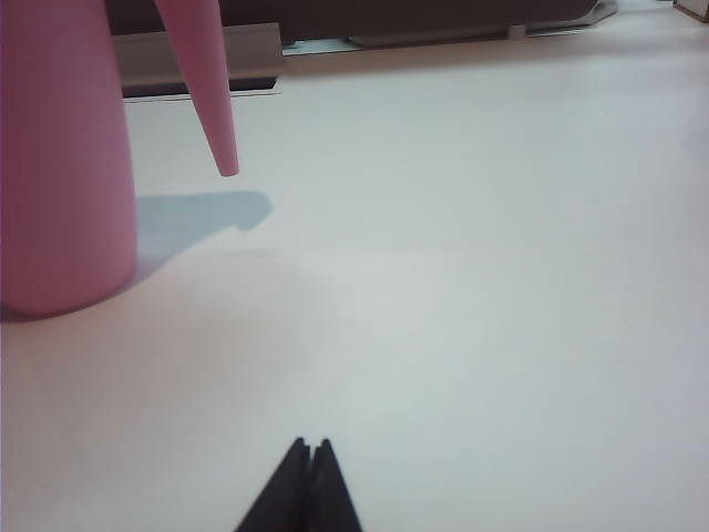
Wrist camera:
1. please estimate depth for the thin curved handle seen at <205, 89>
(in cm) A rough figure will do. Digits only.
28
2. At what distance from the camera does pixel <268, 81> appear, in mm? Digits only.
669
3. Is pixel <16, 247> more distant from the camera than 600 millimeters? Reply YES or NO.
NO.
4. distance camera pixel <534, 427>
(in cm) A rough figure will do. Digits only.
23
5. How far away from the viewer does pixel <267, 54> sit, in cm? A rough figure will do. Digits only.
70
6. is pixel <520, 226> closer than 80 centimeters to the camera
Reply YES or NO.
YES.
